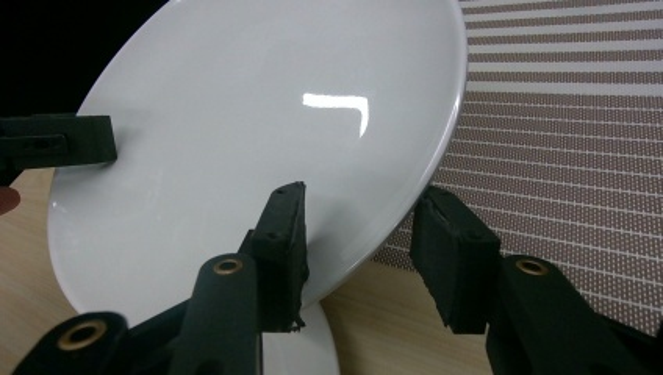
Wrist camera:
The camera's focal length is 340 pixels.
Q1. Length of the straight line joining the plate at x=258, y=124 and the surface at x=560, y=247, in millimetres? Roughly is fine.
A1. 173 mm

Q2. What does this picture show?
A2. A glossy white plate is tilted up near the dark jaws of a gripper, with another white item beneath it and a striped brown and white mat on a light wooden surface.

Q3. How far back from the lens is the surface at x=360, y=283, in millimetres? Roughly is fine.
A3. 207 mm

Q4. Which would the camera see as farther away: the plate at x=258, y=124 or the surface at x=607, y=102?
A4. The surface at x=607, y=102

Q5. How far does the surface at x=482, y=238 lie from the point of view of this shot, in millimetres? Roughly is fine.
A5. 70 mm

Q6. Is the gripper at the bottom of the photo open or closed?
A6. Open

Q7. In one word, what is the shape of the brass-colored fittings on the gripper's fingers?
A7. Round

